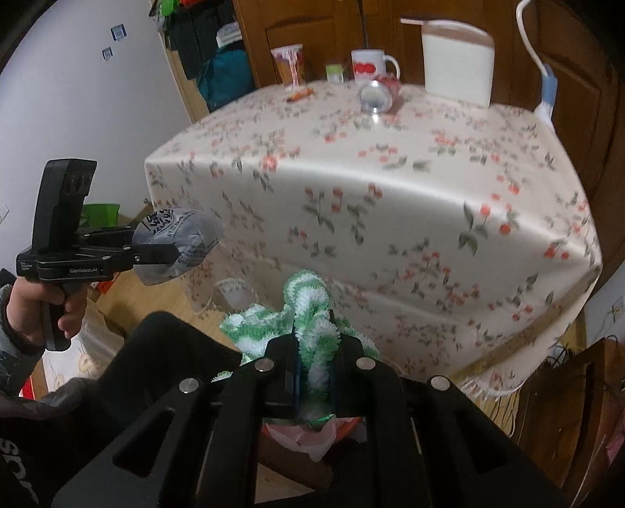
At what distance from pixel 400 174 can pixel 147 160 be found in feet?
1.695

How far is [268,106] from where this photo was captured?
0.448 metres

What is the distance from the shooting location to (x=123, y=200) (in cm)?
148.1

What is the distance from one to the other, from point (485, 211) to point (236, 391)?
22.2cm

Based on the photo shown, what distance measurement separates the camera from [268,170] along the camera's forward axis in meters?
0.267

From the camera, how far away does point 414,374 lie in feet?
1.561

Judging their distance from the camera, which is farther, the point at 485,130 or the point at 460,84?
the point at 460,84

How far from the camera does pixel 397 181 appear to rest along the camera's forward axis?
0.206 meters

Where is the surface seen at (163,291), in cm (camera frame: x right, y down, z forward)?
(-80.3, 17.7, 114.1)

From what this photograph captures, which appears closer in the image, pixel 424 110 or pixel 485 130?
pixel 485 130

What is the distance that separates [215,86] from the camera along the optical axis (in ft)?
2.227

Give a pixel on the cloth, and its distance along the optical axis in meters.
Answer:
[308,301], 0.101 meters

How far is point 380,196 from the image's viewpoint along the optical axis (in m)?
0.217

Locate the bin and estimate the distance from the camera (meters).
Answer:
[347,426], 0.446 meters

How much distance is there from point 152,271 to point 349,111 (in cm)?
37.1

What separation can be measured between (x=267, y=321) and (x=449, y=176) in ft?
0.702

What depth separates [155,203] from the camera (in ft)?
1.612

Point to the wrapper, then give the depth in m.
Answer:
(187, 238), 0.200 m

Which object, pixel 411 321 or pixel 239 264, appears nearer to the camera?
pixel 411 321

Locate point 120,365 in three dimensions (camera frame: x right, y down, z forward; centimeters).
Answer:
(-32.2, 18.1, 28.5)
